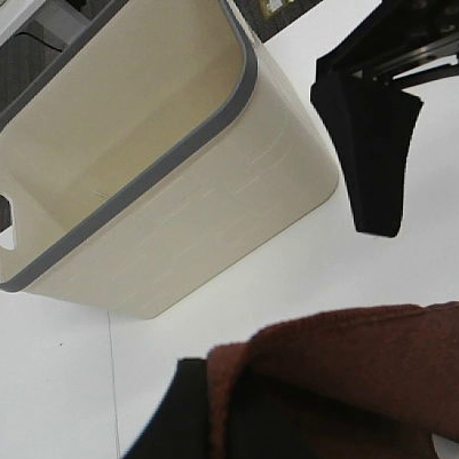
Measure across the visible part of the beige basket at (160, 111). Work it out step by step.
True size ≈ 31.8 cm
Opposite edges: (56, 61), (206, 280)
Size in pixels = √((206 - 56)² + (280 - 61)²) = 265 px
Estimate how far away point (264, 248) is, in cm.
64.1
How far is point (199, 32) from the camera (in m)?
0.684
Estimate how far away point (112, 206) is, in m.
0.510
